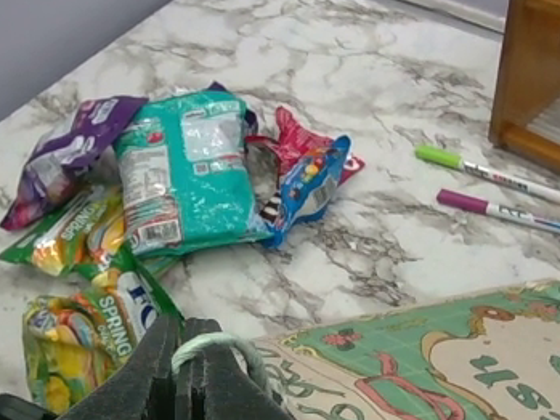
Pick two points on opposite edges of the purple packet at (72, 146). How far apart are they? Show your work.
True size ≈ 16.5 cm
Opposite edges: (8, 230), (109, 99)
Size in the image = sqrt((109 - 8)^2 + (230 - 99)^2) = 165 px
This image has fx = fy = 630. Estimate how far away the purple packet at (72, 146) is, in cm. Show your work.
Depth = focal length * true size / size in the image = 630 * 16.5 / 165 = 63.0 cm
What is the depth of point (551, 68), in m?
0.544
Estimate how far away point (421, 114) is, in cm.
62.3
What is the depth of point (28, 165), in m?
0.612
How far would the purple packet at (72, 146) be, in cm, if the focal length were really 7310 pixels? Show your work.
Depth = focal length * true size / size in the image = 7310 * 16.5 / 165 = 731.0 cm
